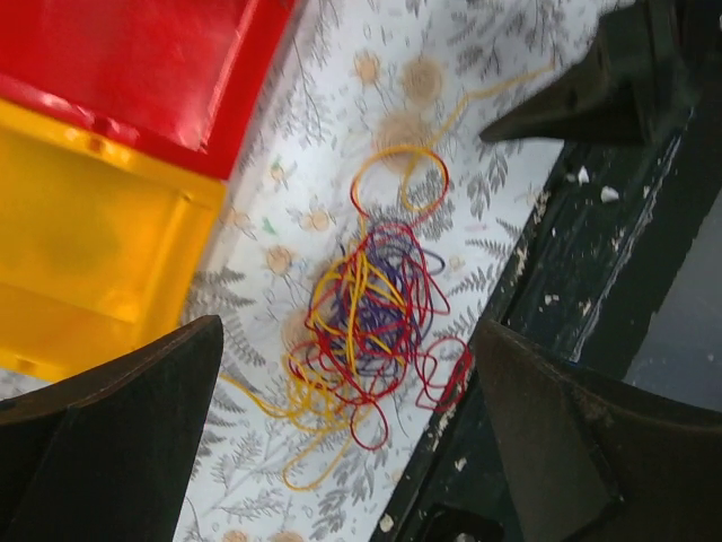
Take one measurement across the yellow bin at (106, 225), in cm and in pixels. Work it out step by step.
True size ≈ 12.1 cm
Opposite edges: (29, 374), (114, 142)
Size in pixels = sqrt((114 - 29)^2 + (374 - 142)^2) = 247 px
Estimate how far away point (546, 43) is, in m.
0.304
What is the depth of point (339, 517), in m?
0.346
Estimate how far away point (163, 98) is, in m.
0.270
